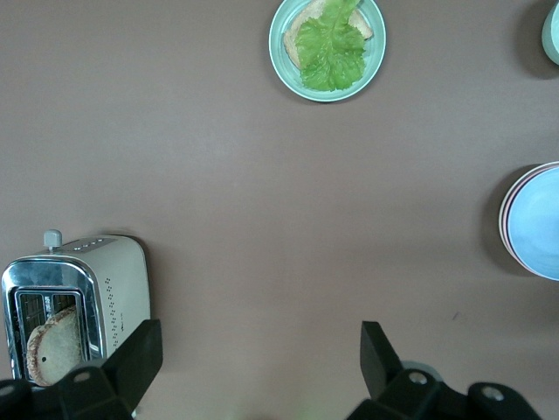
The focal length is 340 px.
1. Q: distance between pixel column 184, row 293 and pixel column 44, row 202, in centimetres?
33.1 cm.
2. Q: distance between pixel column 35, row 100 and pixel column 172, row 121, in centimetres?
26.8 cm.
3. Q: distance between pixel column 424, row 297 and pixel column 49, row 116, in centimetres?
79.8 cm.
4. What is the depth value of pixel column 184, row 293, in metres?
0.677 m.
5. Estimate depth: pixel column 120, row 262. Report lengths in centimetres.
58.3 cm.
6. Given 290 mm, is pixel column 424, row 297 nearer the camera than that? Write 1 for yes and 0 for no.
0
